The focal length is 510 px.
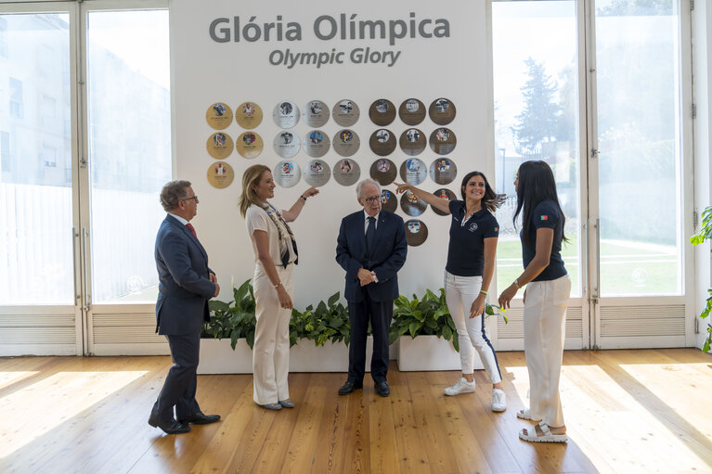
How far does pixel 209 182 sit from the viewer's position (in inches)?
188

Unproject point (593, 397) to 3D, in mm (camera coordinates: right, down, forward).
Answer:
(1709, 1155, 3676)

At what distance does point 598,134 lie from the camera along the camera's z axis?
4.98m

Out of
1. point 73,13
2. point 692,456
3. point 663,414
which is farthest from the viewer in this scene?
point 73,13

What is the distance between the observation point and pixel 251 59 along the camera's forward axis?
4.76 meters

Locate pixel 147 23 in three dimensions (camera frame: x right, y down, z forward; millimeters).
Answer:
(-2058, -2104, 5035)

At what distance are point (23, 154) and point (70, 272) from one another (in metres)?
1.24

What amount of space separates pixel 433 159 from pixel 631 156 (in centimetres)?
201

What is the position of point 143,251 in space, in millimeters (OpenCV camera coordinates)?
(-2108, 147, 5066)

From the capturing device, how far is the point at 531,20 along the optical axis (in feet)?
16.4

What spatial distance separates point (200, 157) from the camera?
4.79 metres

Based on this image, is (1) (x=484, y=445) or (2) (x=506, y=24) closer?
(1) (x=484, y=445)

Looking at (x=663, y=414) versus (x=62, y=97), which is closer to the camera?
(x=663, y=414)

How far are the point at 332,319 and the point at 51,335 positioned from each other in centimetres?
288

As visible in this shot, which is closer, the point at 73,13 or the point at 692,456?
the point at 692,456

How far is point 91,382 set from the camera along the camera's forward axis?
420cm

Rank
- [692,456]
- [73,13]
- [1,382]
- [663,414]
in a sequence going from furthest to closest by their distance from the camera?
[73,13] → [1,382] → [663,414] → [692,456]

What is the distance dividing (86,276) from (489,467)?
4.16m

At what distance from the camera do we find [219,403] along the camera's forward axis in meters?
3.66

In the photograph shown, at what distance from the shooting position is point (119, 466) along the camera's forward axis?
8.96 feet

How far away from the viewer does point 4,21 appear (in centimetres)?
502

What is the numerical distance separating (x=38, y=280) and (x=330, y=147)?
10.5ft

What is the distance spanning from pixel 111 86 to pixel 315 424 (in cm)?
385
